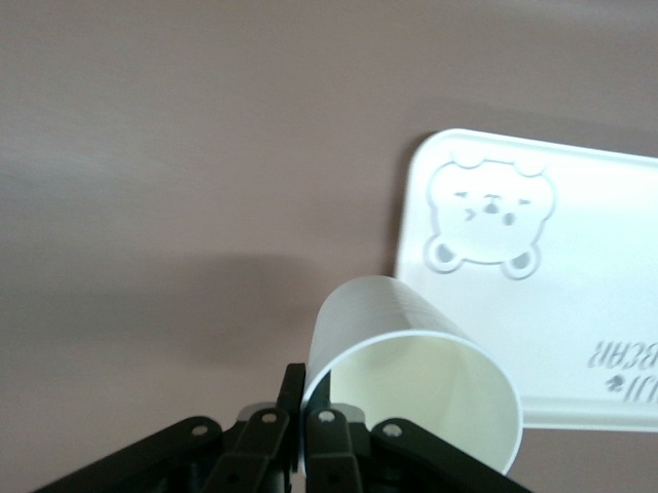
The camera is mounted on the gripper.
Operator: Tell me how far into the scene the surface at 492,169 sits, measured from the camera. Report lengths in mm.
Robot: 289 millimeters.
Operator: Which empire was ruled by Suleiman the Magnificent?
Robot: Suleiman the Magnificent ruled the Ottoman Empire.
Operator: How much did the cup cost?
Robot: Can't tell from the photo.
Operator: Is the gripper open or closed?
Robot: It looks closed on the rim of the cup.
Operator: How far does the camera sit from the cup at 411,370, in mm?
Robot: 204 millimeters.
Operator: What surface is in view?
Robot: A plain, smooth greyish-brown surface.
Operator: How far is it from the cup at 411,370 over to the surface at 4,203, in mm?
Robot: 273 millimeters.
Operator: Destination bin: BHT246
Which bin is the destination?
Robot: BHT246
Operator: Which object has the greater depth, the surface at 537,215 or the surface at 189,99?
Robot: The surface at 537,215.
